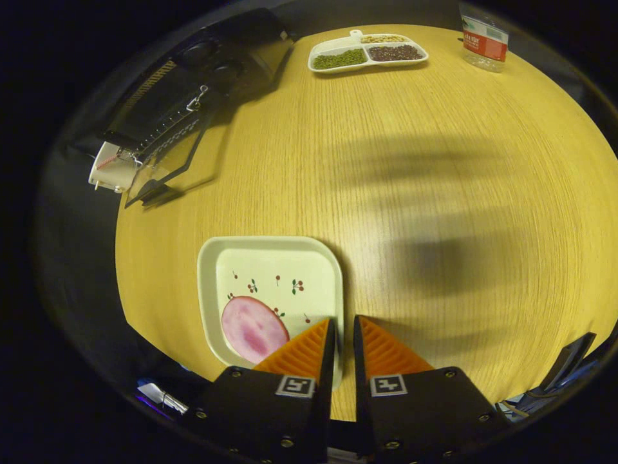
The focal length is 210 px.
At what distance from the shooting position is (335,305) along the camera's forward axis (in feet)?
0.470

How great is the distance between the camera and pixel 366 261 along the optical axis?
14.2cm

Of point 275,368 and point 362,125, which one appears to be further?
point 362,125

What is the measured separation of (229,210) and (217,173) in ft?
0.216

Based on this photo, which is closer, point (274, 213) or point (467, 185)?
point (467, 185)

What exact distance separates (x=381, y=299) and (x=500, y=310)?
0.097 meters

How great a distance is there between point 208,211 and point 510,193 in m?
0.300

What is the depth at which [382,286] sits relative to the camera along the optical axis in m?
0.134

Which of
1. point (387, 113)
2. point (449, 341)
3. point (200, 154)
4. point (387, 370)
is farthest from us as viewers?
point (200, 154)

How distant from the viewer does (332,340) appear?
11.5cm

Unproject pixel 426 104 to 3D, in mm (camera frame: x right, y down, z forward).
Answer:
(101, -137, 134)

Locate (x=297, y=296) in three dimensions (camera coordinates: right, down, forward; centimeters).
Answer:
(-1.1, 5.8, 15.9)

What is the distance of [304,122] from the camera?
184mm

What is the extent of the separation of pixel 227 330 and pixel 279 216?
0.470 ft

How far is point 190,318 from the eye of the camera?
0.223 metres

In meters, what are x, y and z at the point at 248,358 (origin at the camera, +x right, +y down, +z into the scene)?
(-0.068, 0.142, 0.166)

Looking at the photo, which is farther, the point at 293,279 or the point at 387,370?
the point at 293,279

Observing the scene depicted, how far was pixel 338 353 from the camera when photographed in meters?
0.130

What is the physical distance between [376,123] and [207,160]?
0.220 meters

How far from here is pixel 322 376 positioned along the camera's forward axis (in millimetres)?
76

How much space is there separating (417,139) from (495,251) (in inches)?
4.61

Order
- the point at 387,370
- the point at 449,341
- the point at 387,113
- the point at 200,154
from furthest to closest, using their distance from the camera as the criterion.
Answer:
the point at 200,154 > the point at 387,113 > the point at 449,341 > the point at 387,370

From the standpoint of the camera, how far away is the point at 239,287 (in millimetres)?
183
